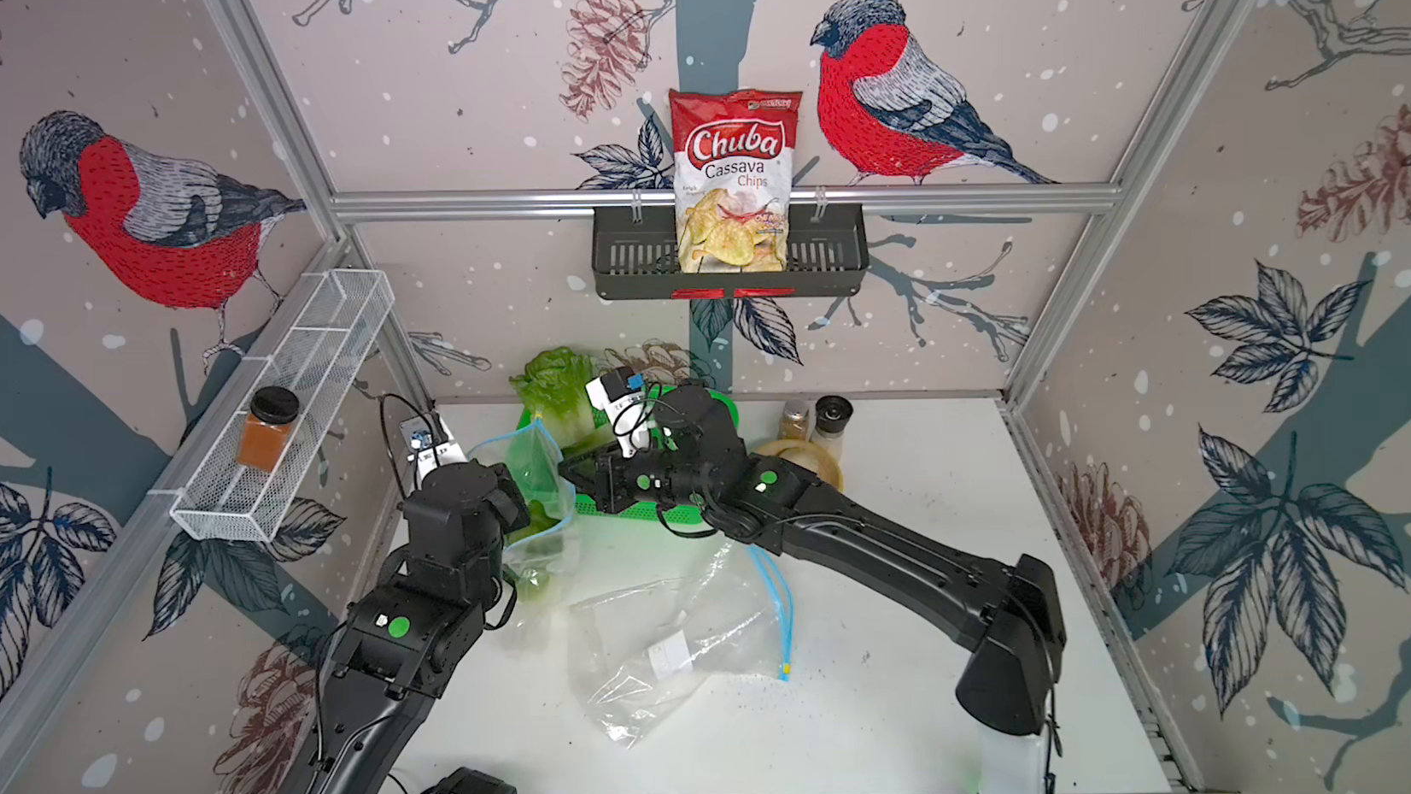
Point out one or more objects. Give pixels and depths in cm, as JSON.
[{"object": "black cap pepper grinder", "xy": [834, 411], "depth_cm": 105.4}]
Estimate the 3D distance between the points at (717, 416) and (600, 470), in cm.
14.2
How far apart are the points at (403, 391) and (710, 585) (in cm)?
73.6
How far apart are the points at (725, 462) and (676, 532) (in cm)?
11.9
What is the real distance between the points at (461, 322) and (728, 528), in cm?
81.4
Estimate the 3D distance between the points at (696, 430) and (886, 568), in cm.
19.7
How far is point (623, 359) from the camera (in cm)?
122.5
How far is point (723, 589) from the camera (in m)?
0.923
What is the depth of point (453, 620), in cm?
47.6
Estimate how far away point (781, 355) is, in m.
1.237
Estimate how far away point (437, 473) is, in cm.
50.0
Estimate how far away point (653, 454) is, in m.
0.655
